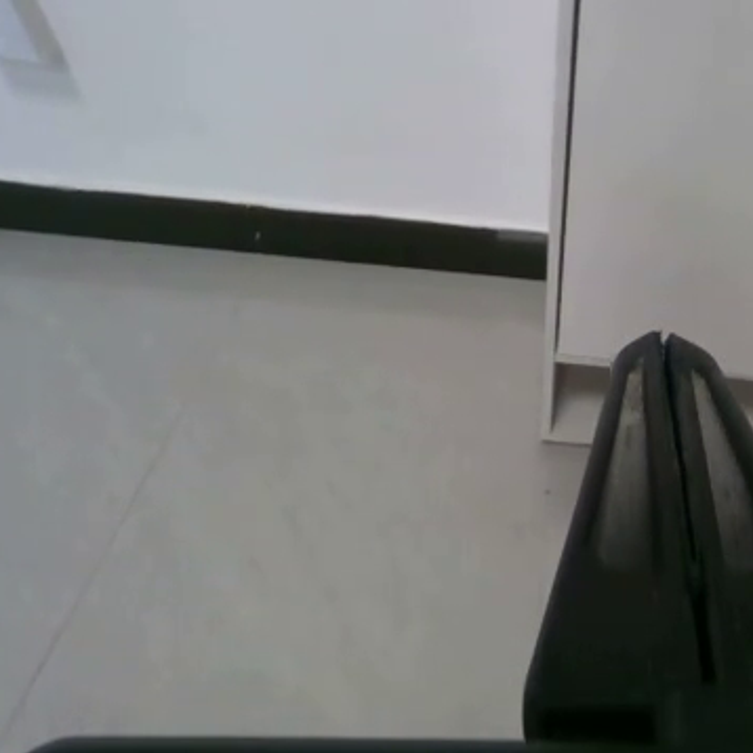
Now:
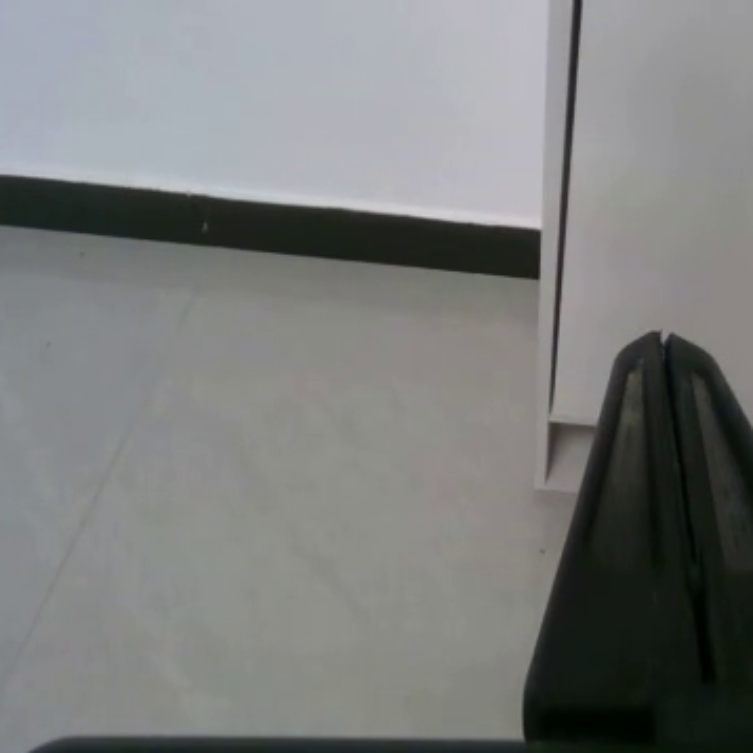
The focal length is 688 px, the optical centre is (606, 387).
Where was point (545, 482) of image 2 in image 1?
[551, 432]
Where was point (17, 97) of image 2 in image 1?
[117, 124]
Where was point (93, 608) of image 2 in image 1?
[163, 531]
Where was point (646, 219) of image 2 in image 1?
[634, 159]
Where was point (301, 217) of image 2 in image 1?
[341, 225]
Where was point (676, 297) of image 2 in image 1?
[657, 229]
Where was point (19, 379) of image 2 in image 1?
[98, 355]
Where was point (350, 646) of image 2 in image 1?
[385, 561]
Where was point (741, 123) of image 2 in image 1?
[698, 79]
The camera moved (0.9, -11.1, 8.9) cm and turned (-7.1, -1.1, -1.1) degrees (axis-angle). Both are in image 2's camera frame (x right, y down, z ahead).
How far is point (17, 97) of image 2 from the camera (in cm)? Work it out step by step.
In image 1: (117, 124)
Lens distortion: too large to triangulate
Estimated depth ~ 52.2 cm
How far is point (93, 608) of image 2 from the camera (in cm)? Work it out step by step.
In image 1: (163, 531)
Lens distortion: small
With the camera's turn undone = (163, 531) rotated by (7.1, 1.1, 1.1) degrees = (187, 435)
Parallax in y = 435 - 608 = -173 px
Pixels from centre = 435 - 387 = 48 px
Depth = (focal length * move down - pixels from centre * move ahead) / parallax = (688 * (-11.1) - 48 * 8.9) / (-173) = (-7636.8 - 427.2) / (-173) = -8064 / (-173) = 46.6 cm
